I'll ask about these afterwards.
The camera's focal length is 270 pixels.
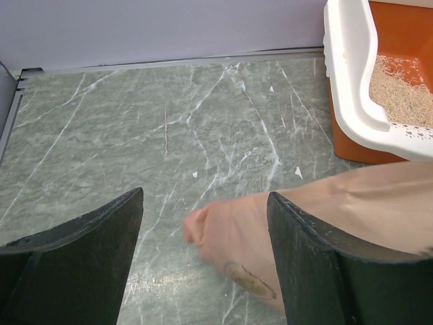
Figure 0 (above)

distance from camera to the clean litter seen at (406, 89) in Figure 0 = 54.7 cm
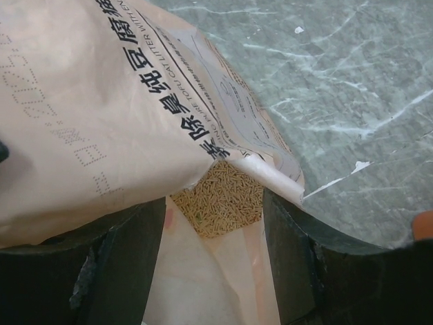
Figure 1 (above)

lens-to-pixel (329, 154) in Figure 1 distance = 30.8 cm
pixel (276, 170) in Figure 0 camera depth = 45.5 cm
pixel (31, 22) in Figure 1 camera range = 9.7 cm
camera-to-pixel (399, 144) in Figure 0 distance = 35.6 cm
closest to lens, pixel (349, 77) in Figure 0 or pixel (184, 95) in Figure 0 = pixel (349, 77) in Figure 0
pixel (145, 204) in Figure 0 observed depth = 41.7 cm
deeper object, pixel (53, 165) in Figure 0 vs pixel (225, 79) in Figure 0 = pixel (225, 79) in Figure 0
